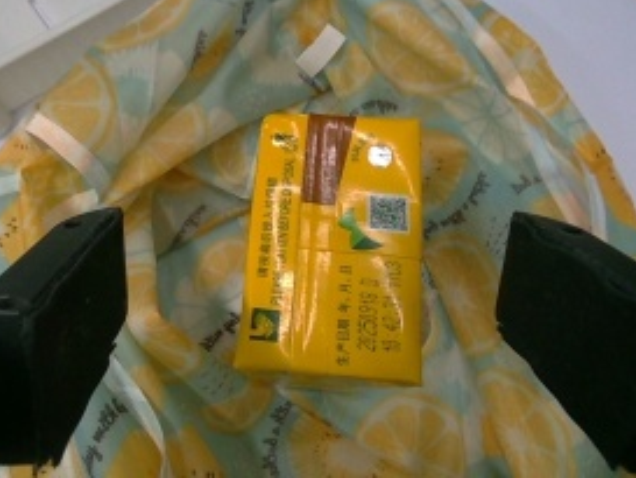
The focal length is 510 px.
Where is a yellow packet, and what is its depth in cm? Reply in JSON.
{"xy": [336, 257], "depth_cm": 11.5}
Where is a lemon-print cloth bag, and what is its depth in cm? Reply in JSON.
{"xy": [492, 71], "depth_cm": 21.7}
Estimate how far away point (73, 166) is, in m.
0.187
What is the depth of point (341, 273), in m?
0.114
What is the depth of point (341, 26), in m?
0.216
